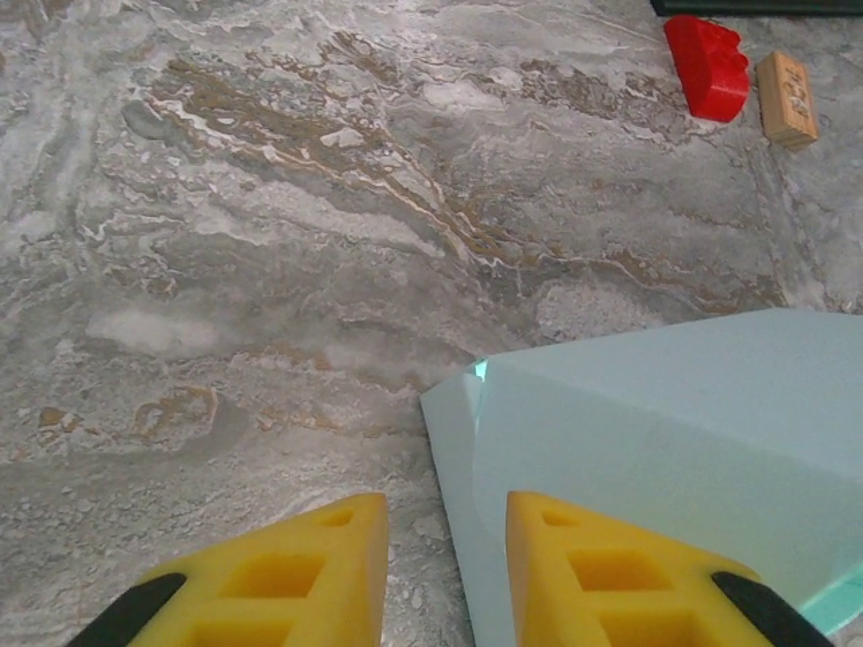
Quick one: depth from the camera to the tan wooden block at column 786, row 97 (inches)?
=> Maybe 13 in.
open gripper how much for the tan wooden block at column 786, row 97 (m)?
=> Just about 0.03 m.
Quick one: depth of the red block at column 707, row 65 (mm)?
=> 290 mm from the camera.
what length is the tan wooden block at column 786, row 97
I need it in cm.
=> close to 6 cm
